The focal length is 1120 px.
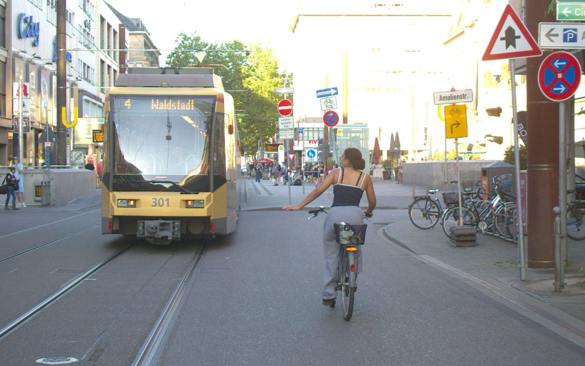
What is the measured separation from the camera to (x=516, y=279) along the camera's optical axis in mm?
15465

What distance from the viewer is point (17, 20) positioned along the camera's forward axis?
69658 mm

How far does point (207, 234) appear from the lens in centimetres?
2044

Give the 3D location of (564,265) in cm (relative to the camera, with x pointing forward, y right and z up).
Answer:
(1652, 398, -120)

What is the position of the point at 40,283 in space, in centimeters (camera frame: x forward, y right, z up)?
(1477, -331, -131)

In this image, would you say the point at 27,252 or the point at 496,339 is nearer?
the point at 496,339

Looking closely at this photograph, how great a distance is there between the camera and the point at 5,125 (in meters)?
66.0

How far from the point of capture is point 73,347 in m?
9.56

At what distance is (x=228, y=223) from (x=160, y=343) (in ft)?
34.2

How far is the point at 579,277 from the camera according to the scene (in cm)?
1565

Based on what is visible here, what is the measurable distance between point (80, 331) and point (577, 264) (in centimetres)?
911

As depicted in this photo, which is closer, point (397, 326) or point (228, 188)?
point (397, 326)

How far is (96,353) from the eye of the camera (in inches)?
364

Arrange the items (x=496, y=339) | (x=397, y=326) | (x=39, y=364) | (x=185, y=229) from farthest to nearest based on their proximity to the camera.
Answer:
(x=185, y=229)
(x=397, y=326)
(x=496, y=339)
(x=39, y=364)

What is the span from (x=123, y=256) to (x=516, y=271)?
22.8ft

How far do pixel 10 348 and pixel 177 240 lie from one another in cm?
950

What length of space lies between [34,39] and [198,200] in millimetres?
58733

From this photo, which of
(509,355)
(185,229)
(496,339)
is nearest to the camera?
(509,355)

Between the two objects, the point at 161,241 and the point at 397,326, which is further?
the point at 161,241

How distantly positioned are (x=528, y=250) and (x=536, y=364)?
38.2 ft

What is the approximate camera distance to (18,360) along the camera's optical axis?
351 inches

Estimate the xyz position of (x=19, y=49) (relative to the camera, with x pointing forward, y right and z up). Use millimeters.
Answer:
(69612, -16923, 8196)

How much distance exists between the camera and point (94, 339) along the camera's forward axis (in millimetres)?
9976
